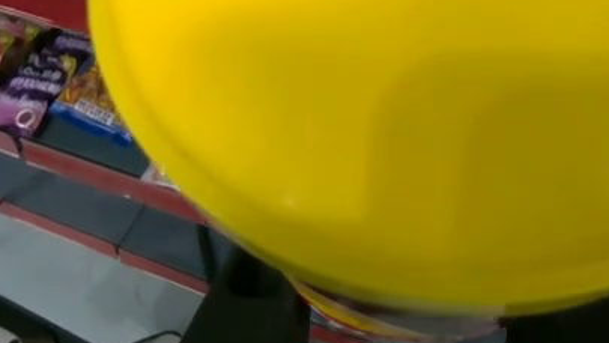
From where this photo was taken, how far away is the spot at pixel 115,315? Answer: 119.1 centimetres
how far away is the spot at pixel 87,262 from the spot at pixel 157,271 Answer: 20.1 centimetres
What's the camera's distance to the spot at pixel 157,271? Answer: 116.7 centimetres
How far away does the spot at pixel 87,262 sit from the point where this was shot? Answer: 125.2 centimetres
